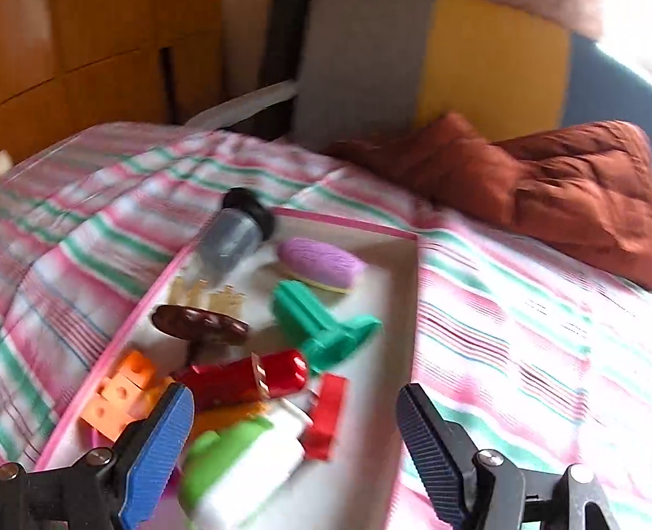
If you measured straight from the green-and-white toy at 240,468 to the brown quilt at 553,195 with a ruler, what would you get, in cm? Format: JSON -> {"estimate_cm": 42.7}
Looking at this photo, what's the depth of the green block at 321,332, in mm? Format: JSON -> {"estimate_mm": 202}
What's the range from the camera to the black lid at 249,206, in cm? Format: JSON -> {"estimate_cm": 28.2}
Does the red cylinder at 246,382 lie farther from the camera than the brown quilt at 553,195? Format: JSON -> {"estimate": false}
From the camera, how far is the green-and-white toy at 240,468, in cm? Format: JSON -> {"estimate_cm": 12.5}
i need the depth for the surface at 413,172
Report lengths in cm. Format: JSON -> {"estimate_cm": 40.2}
